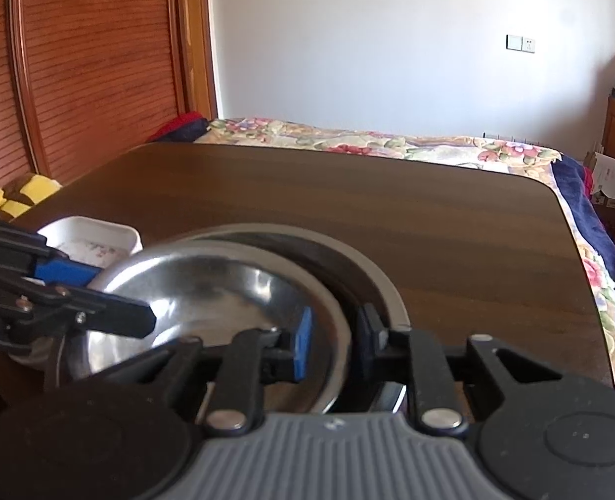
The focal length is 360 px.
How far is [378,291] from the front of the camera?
16.1 centimetres

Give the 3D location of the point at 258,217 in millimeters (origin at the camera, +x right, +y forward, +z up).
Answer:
(-48, 354, 31)

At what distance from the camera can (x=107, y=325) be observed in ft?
0.49

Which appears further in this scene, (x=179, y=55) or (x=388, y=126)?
(x=388, y=126)

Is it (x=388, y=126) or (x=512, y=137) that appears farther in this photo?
(x=388, y=126)

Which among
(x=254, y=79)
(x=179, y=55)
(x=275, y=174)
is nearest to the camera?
(x=275, y=174)

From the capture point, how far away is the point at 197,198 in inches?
15.74

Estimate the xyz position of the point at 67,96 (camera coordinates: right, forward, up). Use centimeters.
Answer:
(-73.9, 85.7, 44.2)

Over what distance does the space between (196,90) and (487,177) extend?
2191 millimetres

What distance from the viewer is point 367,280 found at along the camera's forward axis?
0.17 metres

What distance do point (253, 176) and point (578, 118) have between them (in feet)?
6.72

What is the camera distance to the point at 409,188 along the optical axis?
38.9cm

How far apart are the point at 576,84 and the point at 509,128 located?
50.9 cm

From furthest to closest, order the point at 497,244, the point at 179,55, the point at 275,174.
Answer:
the point at 179,55 > the point at 275,174 > the point at 497,244

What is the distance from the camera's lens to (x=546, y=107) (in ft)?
5.30

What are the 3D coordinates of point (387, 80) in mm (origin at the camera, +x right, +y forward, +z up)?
(451, 1917, 976)

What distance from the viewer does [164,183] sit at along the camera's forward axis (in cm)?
44.5

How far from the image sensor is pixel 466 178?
0.41 metres

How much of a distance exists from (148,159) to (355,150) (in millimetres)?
861

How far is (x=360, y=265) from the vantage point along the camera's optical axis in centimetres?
17.7

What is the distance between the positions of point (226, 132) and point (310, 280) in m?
1.34
